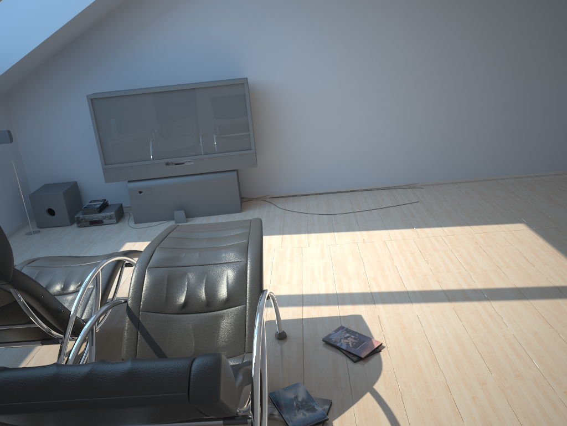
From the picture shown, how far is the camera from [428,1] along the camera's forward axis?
524cm

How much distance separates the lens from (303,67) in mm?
5494

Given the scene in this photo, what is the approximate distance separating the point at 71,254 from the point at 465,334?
3.72 meters

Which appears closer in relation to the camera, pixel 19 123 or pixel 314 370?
pixel 314 370

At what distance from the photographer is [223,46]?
5.45 meters

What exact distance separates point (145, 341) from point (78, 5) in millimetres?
3698

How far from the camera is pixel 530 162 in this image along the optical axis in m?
5.76

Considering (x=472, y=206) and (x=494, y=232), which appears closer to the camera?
(x=494, y=232)

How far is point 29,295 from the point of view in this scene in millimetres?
2199

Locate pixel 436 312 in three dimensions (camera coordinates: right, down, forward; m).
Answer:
(1.00, 0.65, 3.23)

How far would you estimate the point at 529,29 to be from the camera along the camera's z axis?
209 inches

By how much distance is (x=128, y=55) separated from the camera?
18.1ft

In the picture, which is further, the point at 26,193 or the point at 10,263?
the point at 26,193

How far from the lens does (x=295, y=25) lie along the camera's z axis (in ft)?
17.6

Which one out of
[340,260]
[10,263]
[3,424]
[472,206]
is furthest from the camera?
[472,206]

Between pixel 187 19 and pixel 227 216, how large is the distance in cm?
219

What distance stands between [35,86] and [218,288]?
4.39 metres

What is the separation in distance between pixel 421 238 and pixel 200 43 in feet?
10.5

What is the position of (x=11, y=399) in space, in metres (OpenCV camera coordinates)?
(-0.73, 0.50, 1.31)

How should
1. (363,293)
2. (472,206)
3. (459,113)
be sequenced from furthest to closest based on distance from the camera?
(459,113)
(472,206)
(363,293)

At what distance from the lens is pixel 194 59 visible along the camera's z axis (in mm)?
5500

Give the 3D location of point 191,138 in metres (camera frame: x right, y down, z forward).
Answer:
(-1.00, -0.81, 5.33)

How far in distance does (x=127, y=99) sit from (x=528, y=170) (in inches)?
182
